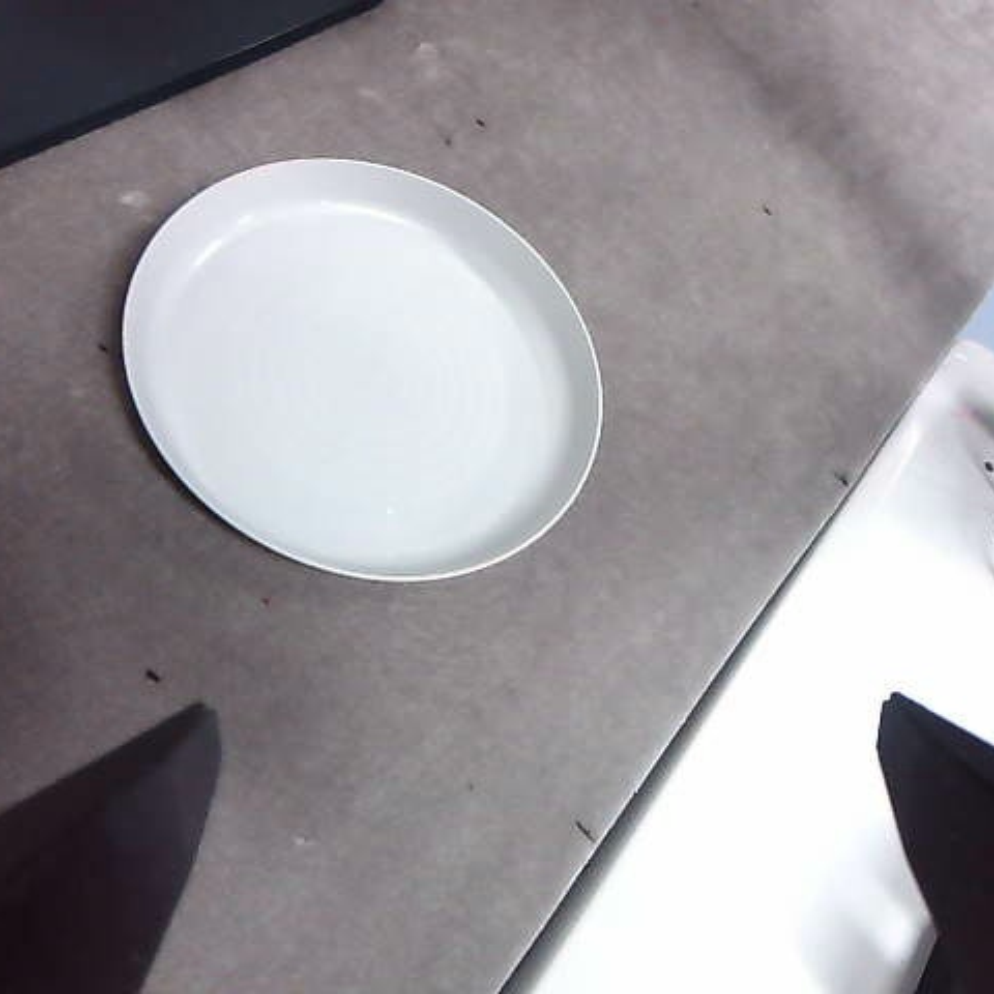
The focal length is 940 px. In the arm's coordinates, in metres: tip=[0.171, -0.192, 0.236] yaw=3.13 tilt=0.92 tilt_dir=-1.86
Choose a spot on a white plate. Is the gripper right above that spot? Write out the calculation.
White plate: at (363, 373)
Going straight down, the gripper lands at: (330, 908)
Offset right in the picture ≈ -0.011 m (as if seen from straight overhead; perspective puts the point's pixel right of the landing spot)
Offset up in the picture ≈ 0.197 m
Picture right, in the arm's axes = (cos(yaw), sin(yaw)) = (cos(3.13), sin(3.13)) = (-1.000, 0.012)
Picture up, in the arm's axes = (-sin(yaw), cos(yaw)) = (-0.012, -1.000)
Move = offset right × picture right + offset up × picture up = -0.011 × (-1.000, 0.012) + 0.197 × (-0.012, -1.000) = (0.009, -0.197) m
New position = tip + move = (0.171, -0.192) + (0.009, -0.197) = (0.180, -0.389) m
Length of the move = √(0.009² + (-0.197)²) = 0.197 m
Lined up (within 0.02 m)? 0.197 ≥ 0.02, so no
